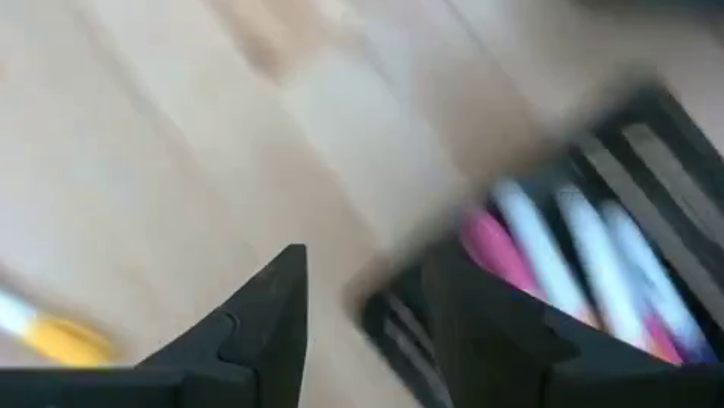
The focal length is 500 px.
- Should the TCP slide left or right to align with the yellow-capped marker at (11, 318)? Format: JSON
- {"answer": "left"}
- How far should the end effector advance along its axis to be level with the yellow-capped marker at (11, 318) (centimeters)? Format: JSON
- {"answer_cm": 6.9}
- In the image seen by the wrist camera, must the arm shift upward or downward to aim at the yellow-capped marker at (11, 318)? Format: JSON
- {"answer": "down"}
